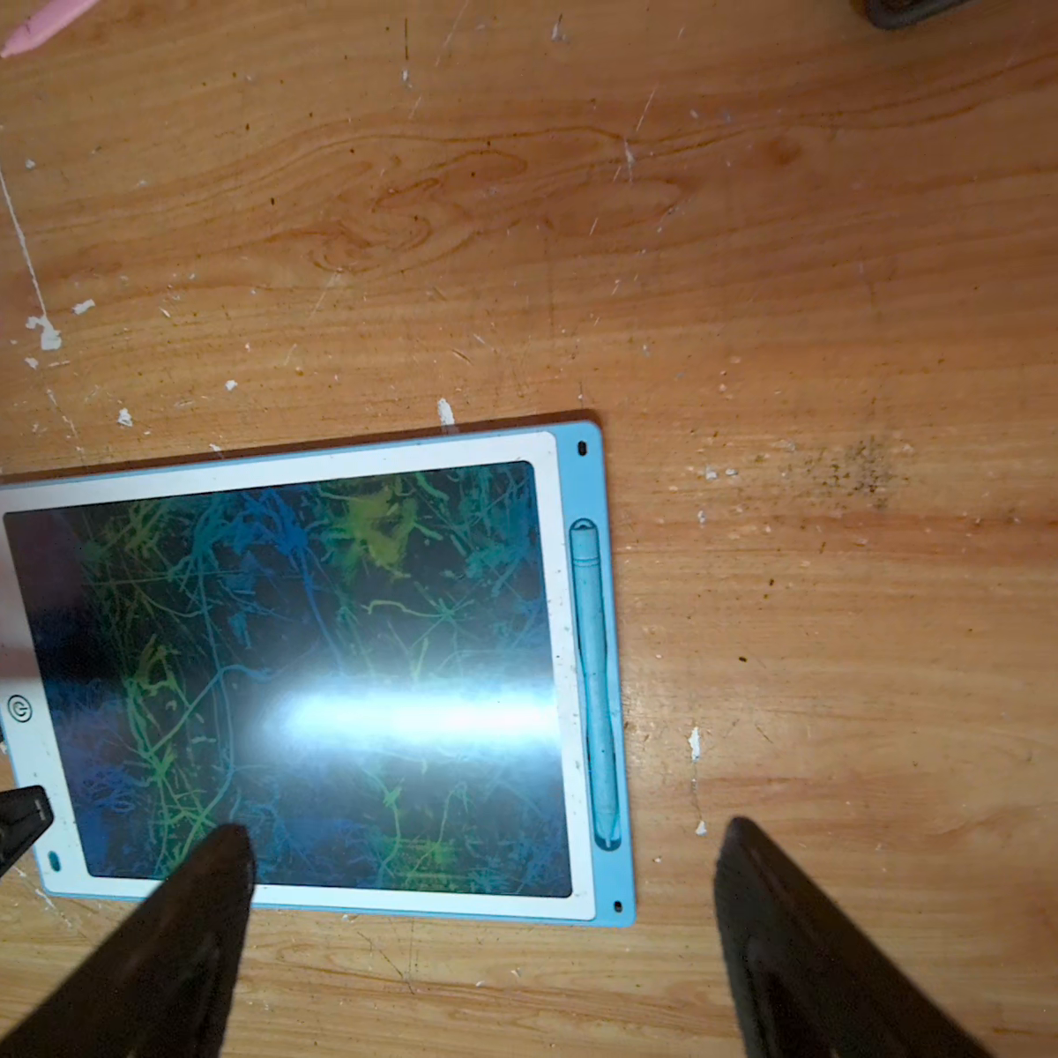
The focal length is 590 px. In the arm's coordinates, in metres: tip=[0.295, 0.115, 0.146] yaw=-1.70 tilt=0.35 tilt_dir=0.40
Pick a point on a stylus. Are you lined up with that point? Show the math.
Stylus: at (584, 534)
Spot straight below the gripper: (556, 608)
Error right in the picture ≈ 0.010 m
Error up in the picture ≈ 0.026 m
Picture right, in the arm's axes = (cos(yaw), sin(yaw)) = (cos(-1.70), sin(-1.70)) = (-0.129, -0.992)
Picture up, in the arm's axes = (-sin(yaw), cos(yaw)) = (0.992, -0.129)
Move = error right × picture right + error up × picture up = 0.010 × (-0.129, -0.992) + 0.026 × (0.992, -0.129) = (0.025, -0.013) m
New position = tip + move = (0.295, 0.115) + (0.025, -0.013) = (0.320, 0.102) m
Distance to move = √(0.025² + (-0.013)²) = 0.028 m
Lined up (within 0.02 m)? 0.028 ≥ 0.02, so no
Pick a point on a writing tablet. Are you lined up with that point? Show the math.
Writing tablet: at (307, 644)
Spot straight below the gripper: (556, 608)
Error right in the picture ≈ -0.101 m
Error up in the picture ≈ -0.022 m
Picture right, in the arm's axes = (cos(yaw), sin(yaw)) = (cos(-1.70), sin(-1.70)) = (-0.129, -0.992)
Picture up, in the arm's axes = (-sin(yaw), cos(yaw)) = (0.992, -0.129)
Move = error right × picture right + error up × picture up = -0.101 × (-0.129, -0.992) + (-0.022) × (0.992, -0.129) = (-0.009, 0.103) m
New position = tip + move = (0.295, 0.115) + (-0.009, 0.103) = (0.286, 0.218) m
Distance to move = √((-0.009)² + 0.103²) = 0.103 m
Lined up (within 0.02 m)? 0.103 ≥ 0.02, so no
